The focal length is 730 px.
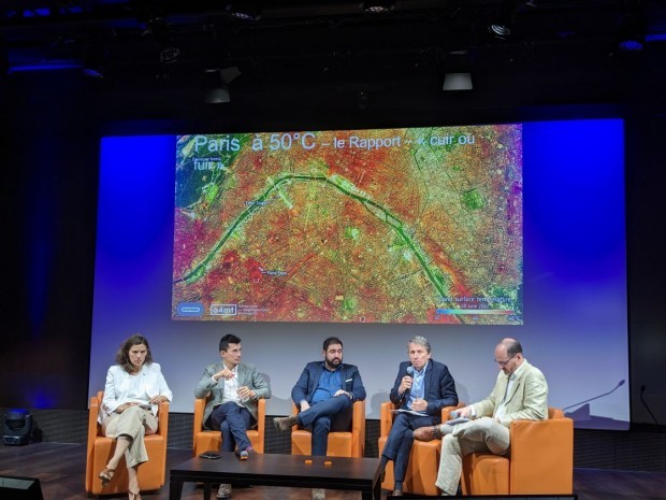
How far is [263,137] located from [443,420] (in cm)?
320

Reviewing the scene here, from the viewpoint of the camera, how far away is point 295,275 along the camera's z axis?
680cm

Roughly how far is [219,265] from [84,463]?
6.93 feet

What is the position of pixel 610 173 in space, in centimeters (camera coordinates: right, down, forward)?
(248, -68, 648)

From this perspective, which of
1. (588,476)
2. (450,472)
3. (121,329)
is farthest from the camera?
(121,329)

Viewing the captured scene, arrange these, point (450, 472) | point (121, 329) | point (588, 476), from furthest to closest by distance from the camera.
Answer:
point (121, 329)
point (588, 476)
point (450, 472)

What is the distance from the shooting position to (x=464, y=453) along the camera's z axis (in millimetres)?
4938

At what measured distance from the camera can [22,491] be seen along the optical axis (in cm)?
181

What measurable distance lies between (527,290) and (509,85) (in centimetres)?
190

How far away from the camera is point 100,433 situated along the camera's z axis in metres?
5.30

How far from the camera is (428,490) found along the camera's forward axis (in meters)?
5.16

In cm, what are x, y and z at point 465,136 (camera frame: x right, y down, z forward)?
(122, -105, 668)

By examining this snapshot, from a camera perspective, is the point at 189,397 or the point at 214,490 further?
the point at 189,397

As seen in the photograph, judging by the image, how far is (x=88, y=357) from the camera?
7238 mm

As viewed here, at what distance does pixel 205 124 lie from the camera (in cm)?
718

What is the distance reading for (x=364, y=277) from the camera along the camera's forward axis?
6691 millimetres

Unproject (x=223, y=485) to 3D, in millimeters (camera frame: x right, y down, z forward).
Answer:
(-768, 1657, 5109)

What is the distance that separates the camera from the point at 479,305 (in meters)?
6.48

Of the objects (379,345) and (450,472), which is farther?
(379,345)

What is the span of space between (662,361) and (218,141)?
4.52 metres

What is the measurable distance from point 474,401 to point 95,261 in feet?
12.9

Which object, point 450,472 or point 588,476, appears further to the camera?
point 588,476

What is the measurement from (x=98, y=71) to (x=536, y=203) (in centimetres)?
419
